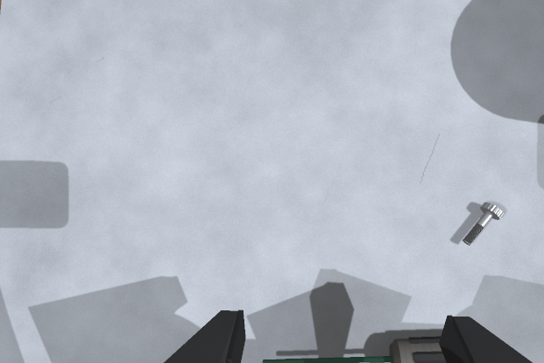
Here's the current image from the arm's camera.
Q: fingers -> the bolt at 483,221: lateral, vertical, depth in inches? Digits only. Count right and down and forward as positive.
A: [3.3, -0.6, 2.5]
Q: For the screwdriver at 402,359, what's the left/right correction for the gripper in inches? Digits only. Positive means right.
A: 1.4
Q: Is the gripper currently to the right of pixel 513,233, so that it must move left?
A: no
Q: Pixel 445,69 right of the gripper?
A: yes
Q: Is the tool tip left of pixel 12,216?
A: no
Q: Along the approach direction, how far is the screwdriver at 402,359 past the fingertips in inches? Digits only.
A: 0.7
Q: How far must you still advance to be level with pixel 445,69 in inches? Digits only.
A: 4.7
